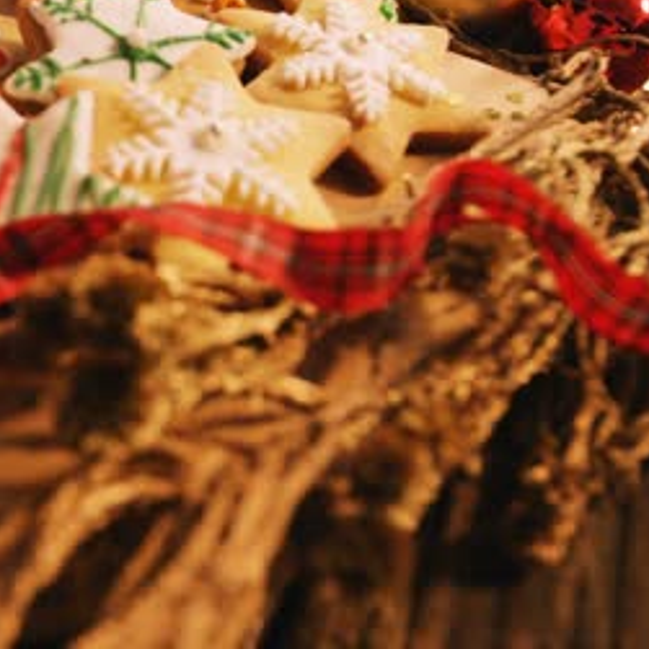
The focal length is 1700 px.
From where the picture was taken, the white icing decoration at column 202, row 151 is about 0.442 metres away.
From the lens, the star-shaped gingerbread cookie at column 213, row 143 is about 0.442 metres away.
